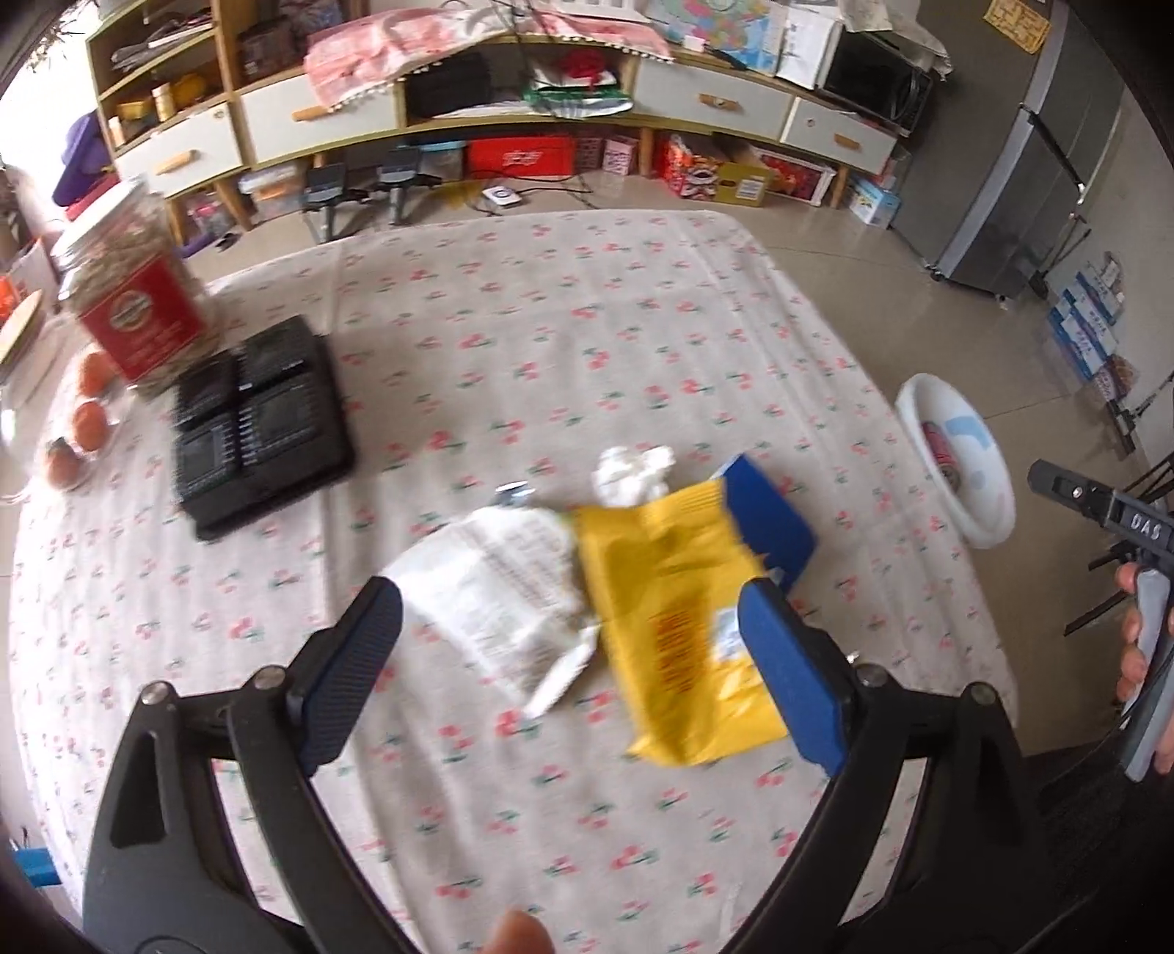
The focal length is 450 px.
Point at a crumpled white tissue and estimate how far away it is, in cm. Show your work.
Position in the image: (630, 473)
Edge pixels: (592, 477), (668, 476)
Apparent span = sqrt((668 - 592)^2 + (477 - 476)^2) = 76 px
Real span: about 3.9 cm
Depth = focal length * real span / apparent span = 450 * 3.9 / 76 = 23.1 cm
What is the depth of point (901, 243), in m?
1.211
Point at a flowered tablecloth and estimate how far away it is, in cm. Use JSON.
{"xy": [513, 330], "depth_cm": 28.4}
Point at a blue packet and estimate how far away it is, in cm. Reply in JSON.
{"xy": [771, 514], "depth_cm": 21.7}
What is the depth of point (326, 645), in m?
0.077
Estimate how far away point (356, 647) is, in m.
0.082
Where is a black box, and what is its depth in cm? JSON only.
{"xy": [257, 425], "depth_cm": 19.0}
